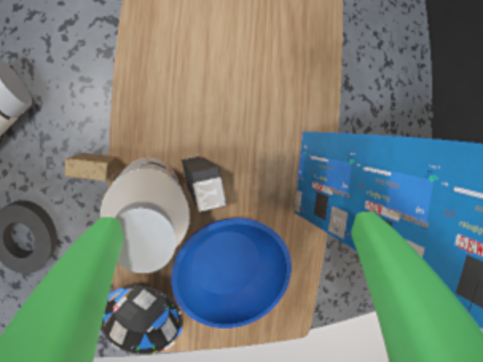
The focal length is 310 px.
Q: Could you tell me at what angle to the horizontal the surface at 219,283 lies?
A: ~0 deg.
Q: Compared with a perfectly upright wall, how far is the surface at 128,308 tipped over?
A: ~90 deg.
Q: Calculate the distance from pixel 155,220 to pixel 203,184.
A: ~57 millimetres.
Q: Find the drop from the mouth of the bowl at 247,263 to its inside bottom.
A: ~28 millimetres.
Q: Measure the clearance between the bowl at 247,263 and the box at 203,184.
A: ~24 millimetres.
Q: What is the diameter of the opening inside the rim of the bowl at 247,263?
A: ~93 millimetres.
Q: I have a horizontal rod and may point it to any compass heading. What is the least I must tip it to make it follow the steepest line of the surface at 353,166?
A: ~90 deg.
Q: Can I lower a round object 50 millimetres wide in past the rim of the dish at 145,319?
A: Yes.
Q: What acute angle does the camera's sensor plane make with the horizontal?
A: ~18 deg.
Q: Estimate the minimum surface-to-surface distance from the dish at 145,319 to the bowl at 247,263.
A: ~7 millimetres.
